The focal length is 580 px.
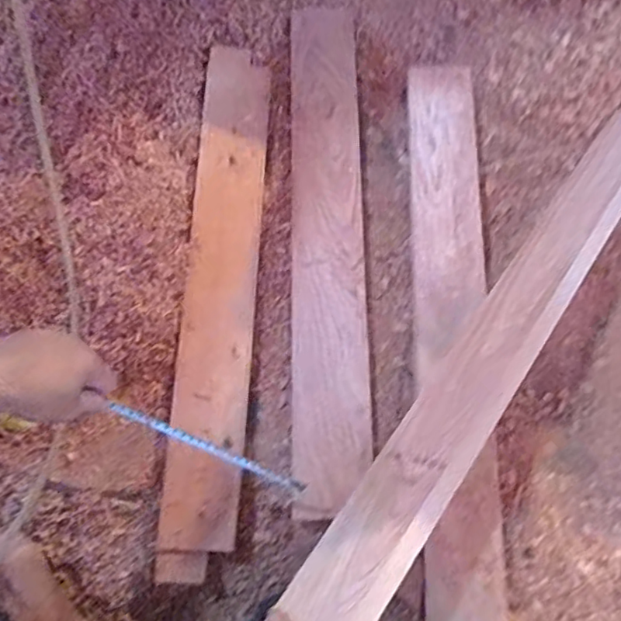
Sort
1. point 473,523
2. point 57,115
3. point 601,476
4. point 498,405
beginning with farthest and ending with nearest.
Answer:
point 57,115
point 601,476
point 473,523
point 498,405

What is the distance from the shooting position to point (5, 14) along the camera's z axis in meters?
0.92

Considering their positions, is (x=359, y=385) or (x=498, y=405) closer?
(x=498, y=405)

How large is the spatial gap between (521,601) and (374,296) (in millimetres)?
444

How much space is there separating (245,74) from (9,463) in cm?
67.4

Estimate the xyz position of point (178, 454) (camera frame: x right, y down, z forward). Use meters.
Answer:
(-0.170, 0.186, 0.746)

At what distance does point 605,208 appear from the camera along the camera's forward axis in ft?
2.42

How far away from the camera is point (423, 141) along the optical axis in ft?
2.83

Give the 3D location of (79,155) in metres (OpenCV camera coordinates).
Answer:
(-0.331, -0.222, 0.825)

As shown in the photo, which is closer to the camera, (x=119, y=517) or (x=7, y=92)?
(x=119, y=517)

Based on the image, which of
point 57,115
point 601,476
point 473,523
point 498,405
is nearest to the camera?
point 498,405

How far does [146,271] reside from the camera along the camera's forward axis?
0.77 metres

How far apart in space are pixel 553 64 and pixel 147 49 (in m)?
0.65

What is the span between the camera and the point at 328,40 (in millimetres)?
911

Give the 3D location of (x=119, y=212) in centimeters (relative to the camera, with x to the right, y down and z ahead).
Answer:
(-26.1, -13.5, 78.9)

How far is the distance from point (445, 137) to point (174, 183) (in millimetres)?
407

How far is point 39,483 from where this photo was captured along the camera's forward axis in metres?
0.77

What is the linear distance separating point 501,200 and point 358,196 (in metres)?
0.22

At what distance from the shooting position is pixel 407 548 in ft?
1.79

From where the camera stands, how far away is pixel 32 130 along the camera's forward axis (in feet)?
2.76

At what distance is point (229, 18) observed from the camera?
0.96 metres

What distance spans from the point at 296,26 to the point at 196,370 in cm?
58.8
